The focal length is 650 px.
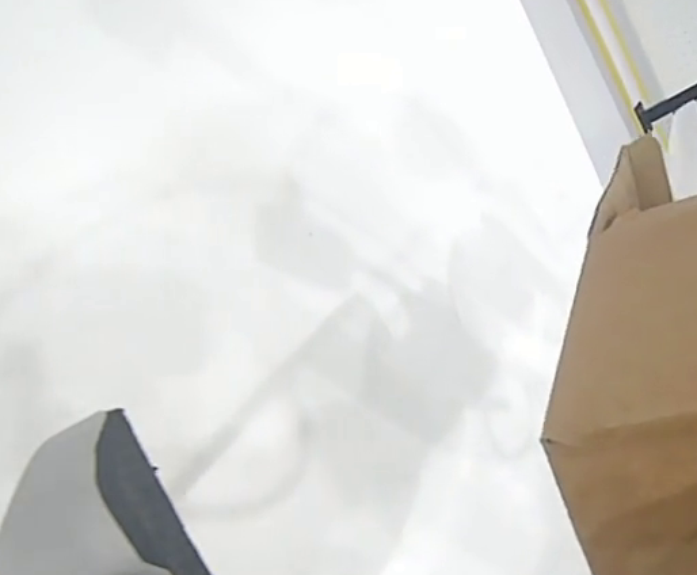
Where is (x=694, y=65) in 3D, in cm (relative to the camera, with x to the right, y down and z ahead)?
(144.5, -96.8, 270.7)

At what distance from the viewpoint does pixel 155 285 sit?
273mm

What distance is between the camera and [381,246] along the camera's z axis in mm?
379

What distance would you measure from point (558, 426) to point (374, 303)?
26.2 cm

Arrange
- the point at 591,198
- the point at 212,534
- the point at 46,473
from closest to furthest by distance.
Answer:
the point at 46,473 < the point at 212,534 < the point at 591,198

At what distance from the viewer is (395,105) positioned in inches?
17.13

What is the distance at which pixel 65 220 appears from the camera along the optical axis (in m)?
0.259

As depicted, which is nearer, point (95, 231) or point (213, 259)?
point (95, 231)

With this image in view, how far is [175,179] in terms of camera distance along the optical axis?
29.8cm

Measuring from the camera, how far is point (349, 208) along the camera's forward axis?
0.371 m

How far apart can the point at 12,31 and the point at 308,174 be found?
0.430 feet

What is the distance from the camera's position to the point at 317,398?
30.7cm

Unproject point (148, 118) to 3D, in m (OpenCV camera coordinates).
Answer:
(-0.077, -0.065, 0.300)

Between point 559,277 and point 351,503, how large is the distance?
313 millimetres

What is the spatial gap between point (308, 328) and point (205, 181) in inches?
2.93

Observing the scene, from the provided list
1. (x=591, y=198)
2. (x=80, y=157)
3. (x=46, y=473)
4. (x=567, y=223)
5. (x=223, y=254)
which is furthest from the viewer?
(x=591, y=198)

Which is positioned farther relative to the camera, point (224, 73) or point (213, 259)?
point (224, 73)

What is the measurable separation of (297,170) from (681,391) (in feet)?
0.923

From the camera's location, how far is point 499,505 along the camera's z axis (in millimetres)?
375

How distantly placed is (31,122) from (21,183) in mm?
25

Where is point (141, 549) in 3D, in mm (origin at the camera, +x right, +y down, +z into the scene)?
(-27, 34, 87)

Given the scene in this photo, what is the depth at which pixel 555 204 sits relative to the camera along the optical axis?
1.880ft

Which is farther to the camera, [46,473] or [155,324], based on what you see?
[155,324]
